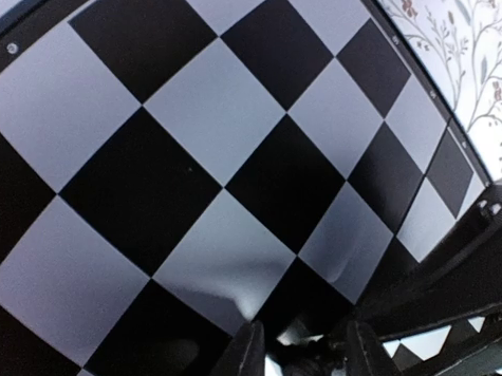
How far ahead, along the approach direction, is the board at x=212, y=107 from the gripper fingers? 3.2 cm.
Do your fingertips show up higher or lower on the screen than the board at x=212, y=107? Lower.
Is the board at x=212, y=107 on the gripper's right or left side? Left.
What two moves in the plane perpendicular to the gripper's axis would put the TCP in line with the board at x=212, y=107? 2.6 cm to the left, 5.7 cm up.
